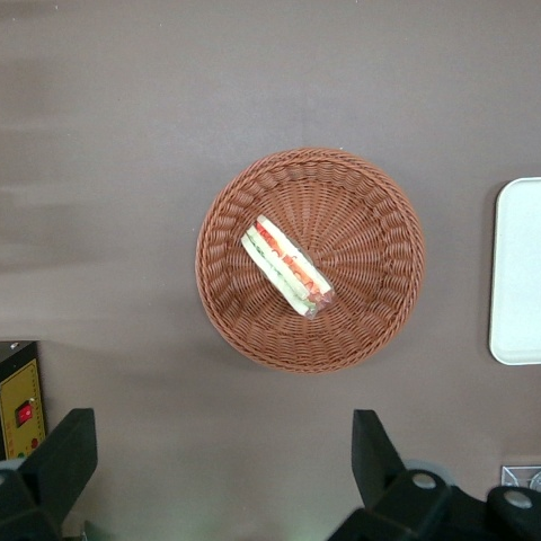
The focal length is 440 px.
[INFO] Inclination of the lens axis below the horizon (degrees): 81°
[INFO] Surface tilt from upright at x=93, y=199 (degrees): 90°
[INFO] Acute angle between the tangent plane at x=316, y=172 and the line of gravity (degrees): 31°
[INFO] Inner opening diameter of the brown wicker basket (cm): 27.4 centimetres
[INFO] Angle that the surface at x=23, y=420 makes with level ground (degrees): 90°
